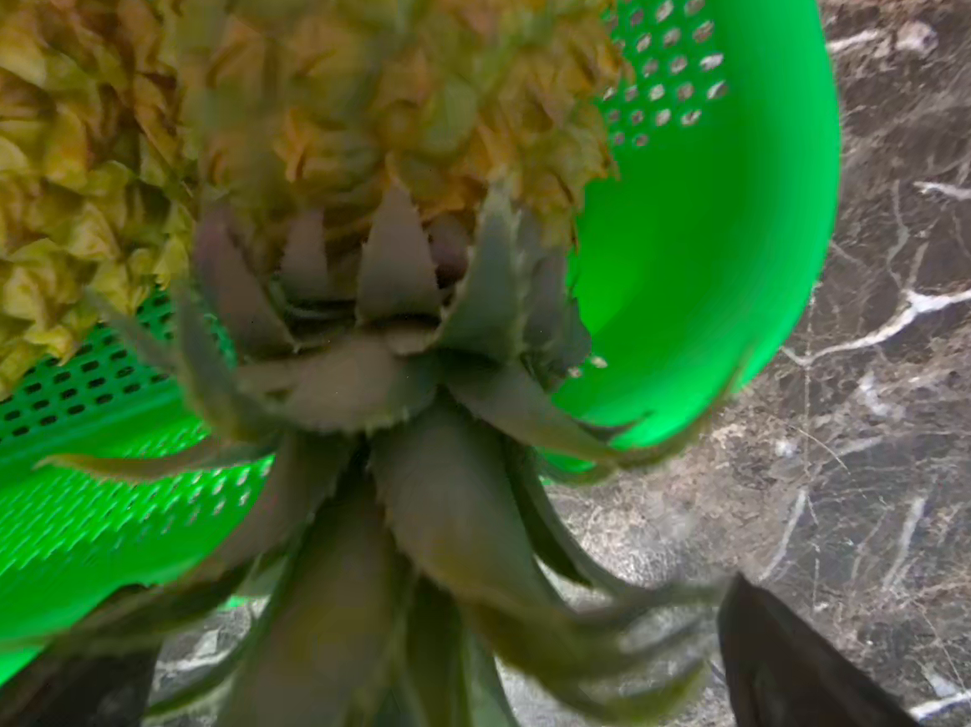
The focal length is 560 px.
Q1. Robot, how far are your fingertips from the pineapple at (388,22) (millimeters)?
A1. 94

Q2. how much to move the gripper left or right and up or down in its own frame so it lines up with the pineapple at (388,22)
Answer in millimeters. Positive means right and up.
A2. [-9, 84]

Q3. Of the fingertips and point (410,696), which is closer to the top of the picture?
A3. the fingertips

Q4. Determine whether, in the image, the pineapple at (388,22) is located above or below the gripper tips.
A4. above

